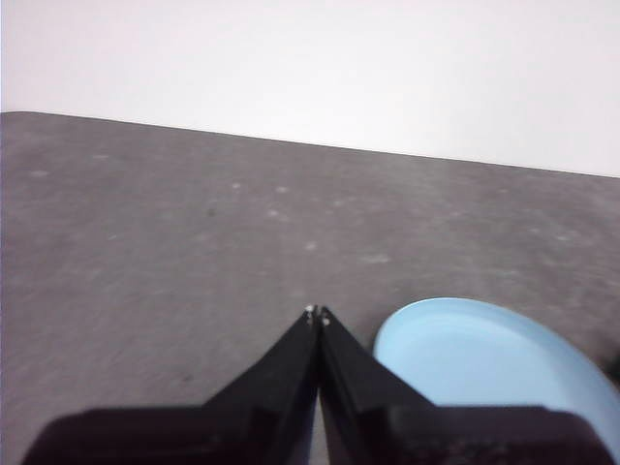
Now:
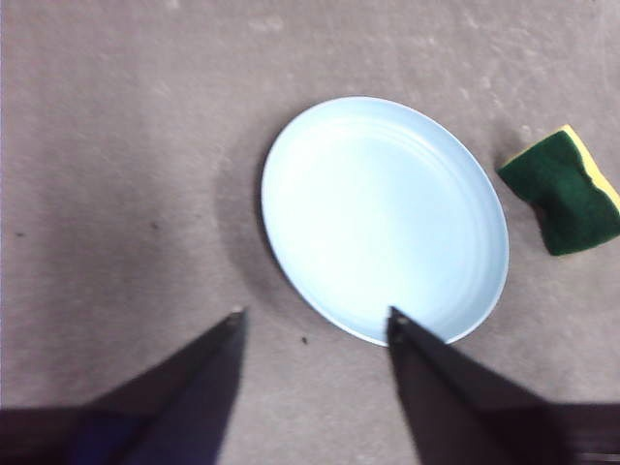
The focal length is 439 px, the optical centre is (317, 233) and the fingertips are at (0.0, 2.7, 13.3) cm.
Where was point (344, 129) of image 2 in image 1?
[442, 322]
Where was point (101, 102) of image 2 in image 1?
[255, 300]
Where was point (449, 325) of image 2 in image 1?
out of view
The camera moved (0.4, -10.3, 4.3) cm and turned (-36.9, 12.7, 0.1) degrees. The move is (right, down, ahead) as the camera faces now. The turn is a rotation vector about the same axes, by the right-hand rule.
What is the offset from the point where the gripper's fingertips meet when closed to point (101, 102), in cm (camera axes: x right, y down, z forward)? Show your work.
Same point in image 1: (255, 300)
Lens distortion: small
Corrected for the turn = (255, 300) rotated by (36.9, -12.7, -0.1) degrees = (132, -9)
Disparity in y = -9 - 102 = -111 px
Pixels from centre = -9 - 233 = -242 px
Depth = (focal length * move down - pixels from centre * move ahead) / disparity = (439 * (-10.3) - (-242) * 4.3) / (-111) = (-4521.7 - (-1040.6)) / (-111) = -3481.1 / (-111) = 31.4 cm
Right of the camera = (x - centre x) * depth / focal length = (101 - 317) * 31.4 / 439 = -15.4 cm
Down from the camera = (y - centre y) * depth / focal length = (102 - 233) * 31.4 / 439 = -9.4 cm
Offset = (right, down, depth) - fingertips = (-15.4, -9.4, 31.4) - (0.0, 2.7, 13.3) = (-15.4, -12.1, 18.1) cm
Between the fingers? no
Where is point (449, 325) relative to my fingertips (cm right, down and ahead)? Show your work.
Same point in image 1: out of view, so can't triangulate
Estimated depth ~ 30.9 cm
Right of the camera = (x - centre x) * depth / focal length = (449 - 317) * 30.9 / 439 = 9.3 cm
Down from the camera = (y - centre y) * depth / focal length = (325 - 233) * 30.9 / 439 = 6.5 cm
Offset = (right, down, depth) - fingertips = (9.3, 6.5, 30.9) - (0.0, 2.7, 13.3) = (9.3, 3.8, 17.6) cm
Between the fingers? no
